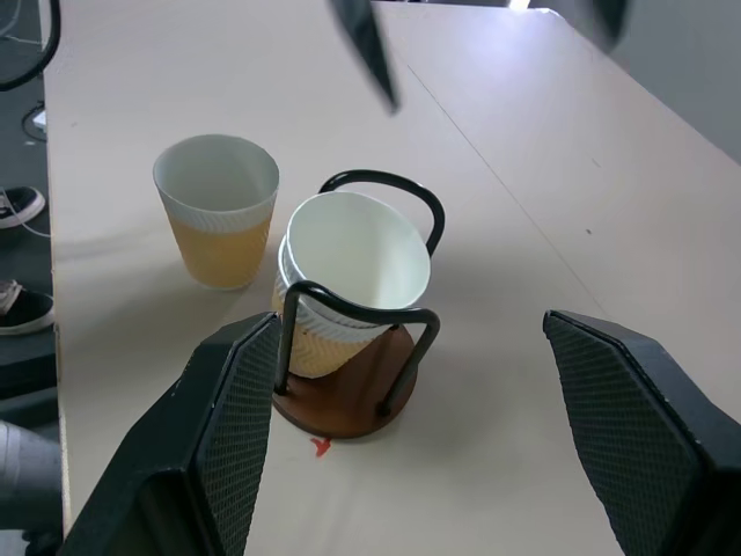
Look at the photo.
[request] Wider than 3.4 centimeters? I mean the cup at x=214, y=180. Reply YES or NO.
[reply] YES.
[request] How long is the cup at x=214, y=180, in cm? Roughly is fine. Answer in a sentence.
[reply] Measured along its longest side, the cup at x=214, y=180 is about 10 centimeters.
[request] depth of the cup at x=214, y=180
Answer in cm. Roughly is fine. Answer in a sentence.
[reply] The depth of the cup at x=214, y=180 is 29 centimeters.
